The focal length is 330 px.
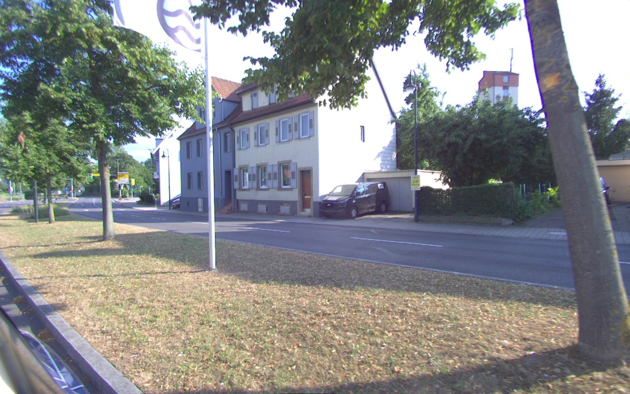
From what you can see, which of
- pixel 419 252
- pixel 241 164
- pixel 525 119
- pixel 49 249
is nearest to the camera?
pixel 419 252

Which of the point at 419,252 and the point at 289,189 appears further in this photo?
the point at 289,189

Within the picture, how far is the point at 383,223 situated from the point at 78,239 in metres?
12.4

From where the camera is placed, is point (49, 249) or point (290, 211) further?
point (290, 211)

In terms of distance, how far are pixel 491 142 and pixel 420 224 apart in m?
4.49

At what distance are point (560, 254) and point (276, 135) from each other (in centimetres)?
1759

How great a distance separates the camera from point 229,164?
26529 millimetres

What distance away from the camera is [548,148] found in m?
15.3

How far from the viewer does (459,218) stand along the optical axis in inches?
560

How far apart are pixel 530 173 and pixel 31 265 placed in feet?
138

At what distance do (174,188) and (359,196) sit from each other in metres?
35.3

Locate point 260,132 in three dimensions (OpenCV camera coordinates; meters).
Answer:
(-3.67, -4.48, 23.98)

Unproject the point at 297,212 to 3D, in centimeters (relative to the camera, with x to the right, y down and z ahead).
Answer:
(-84, 106, 2099)

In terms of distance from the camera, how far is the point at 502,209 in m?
13.1

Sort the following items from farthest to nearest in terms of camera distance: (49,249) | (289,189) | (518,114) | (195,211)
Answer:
(195,211)
(289,189)
(518,114)
(49,249)

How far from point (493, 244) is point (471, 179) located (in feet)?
26.1

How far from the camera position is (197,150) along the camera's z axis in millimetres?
30769

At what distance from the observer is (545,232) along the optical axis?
11.3 metres

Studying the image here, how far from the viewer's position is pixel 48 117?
32.7ft

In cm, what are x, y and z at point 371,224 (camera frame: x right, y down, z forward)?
(295, 134, 1562)

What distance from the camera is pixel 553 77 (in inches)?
95.4

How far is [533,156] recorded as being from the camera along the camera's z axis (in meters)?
15.9

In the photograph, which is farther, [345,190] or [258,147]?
[258,147]
